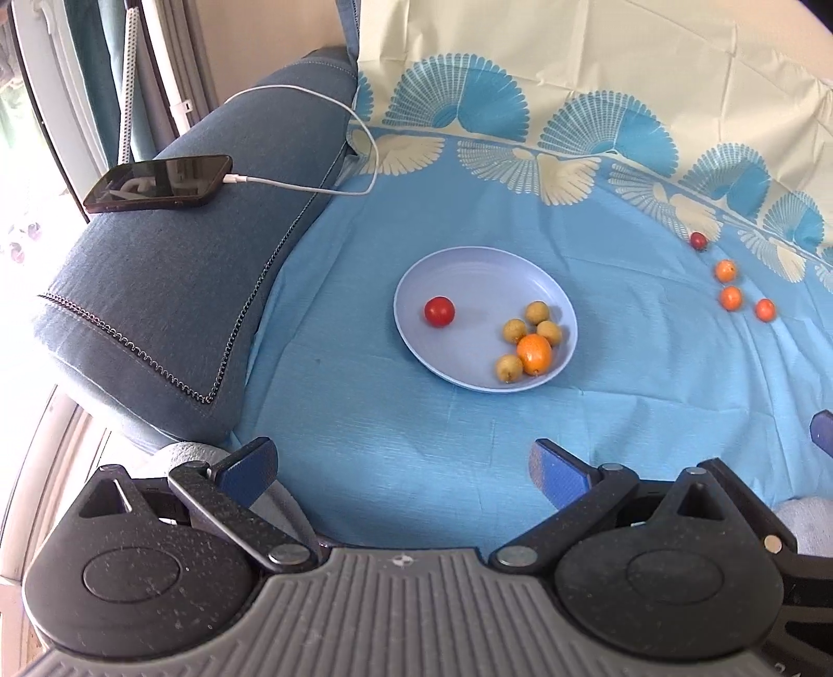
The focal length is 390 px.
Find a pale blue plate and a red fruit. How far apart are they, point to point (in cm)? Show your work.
Pale blue plate: pixel (490, 285), depth ≈ 42.4 cm
Red fruit: pixel (698, 240), depth ≈ 47.6 cm
Difference in the image plane ≈ 39.2 cm
Depth difference = 47.6 − 42.4 = 5.2 cm
Total distance = √(difference in the image plane² + depth difference²) = √(39.2² + 5.2²) = 39.5 cm
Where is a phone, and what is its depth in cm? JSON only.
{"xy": [175, 182], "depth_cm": 28.5}
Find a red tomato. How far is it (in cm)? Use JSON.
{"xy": [438, 309], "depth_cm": 38.0}
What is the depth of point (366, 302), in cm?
41.3
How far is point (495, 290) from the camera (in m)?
0.420
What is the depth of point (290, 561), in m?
0.057
